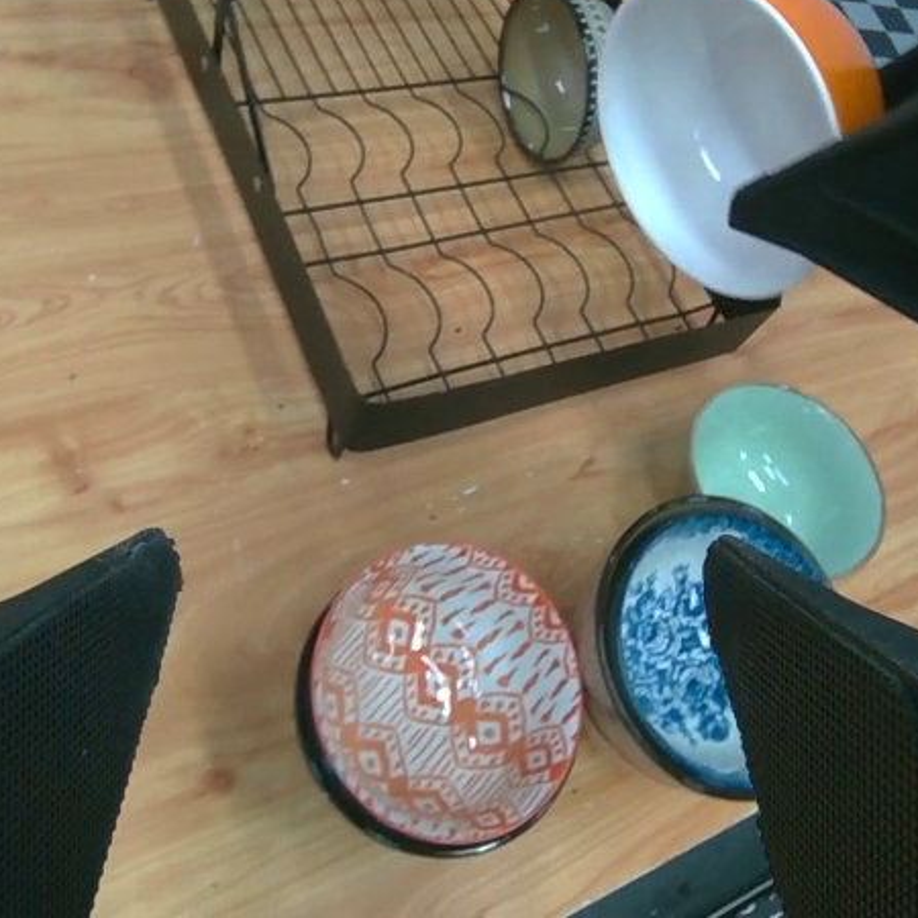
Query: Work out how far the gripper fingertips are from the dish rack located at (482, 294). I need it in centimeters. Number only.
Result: 42.5
